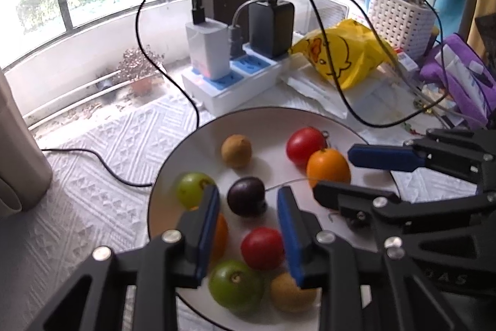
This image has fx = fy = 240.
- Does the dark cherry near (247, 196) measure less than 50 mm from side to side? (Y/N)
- Y
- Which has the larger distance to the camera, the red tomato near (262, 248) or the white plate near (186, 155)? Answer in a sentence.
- Of the red tomato near (262, 248) and the white plate near (186, 155), the one with the larger depth is the white plate.
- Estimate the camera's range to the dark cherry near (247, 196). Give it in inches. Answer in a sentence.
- The dark cherry near (247, 196) is at a depth of 5.7 in.
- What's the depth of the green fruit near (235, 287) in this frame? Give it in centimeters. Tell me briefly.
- The depth of the green fruit near (235, 287) is 10.4 cm.
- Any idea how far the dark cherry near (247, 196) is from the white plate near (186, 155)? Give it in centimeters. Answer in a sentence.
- The distance separating the dark cherry near (247, 196) and the white plate near (186, 155) is roughly 5.8 cm.
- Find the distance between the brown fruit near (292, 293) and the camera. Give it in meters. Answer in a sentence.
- The estimated depth of the brown fruit near (292, 293) from the camera is 0.105 m.
